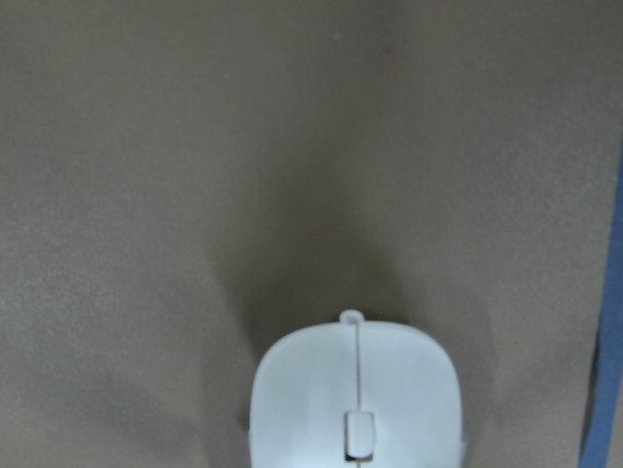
Find the depth of the point at [236, 415].
Somewhere near 147 millimeters.
Point to a smooth mouse.
[357, 394]
Say which is nearer to the lens: the point at [135, 249] or the point at [186, 419].
The point at [135, 249] is closest.
